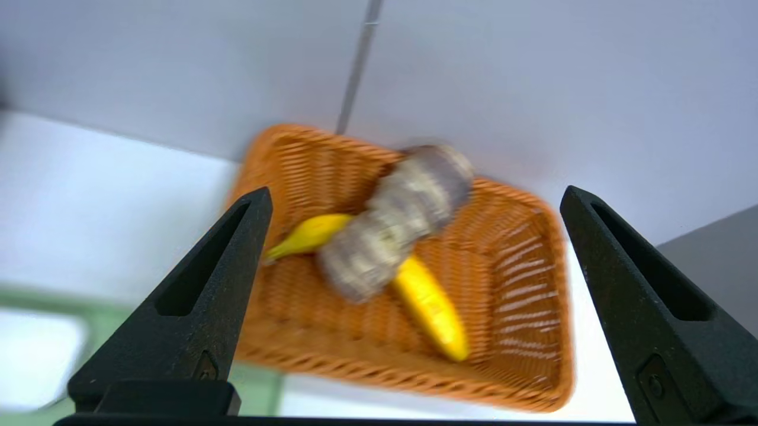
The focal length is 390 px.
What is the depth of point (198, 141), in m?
0.38
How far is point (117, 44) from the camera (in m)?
0.28
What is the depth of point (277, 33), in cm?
26.1
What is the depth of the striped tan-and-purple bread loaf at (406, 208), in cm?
32.4
